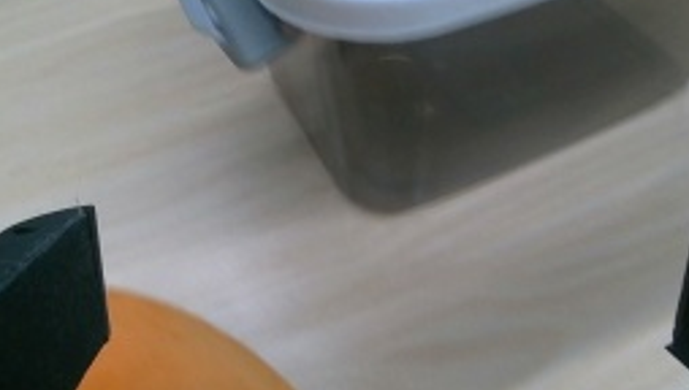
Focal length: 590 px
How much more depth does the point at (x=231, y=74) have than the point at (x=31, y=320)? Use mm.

254 mm.

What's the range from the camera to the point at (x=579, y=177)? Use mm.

276 mm.

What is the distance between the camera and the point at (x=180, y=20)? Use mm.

358 mm.

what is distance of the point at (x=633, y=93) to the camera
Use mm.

273 mm.

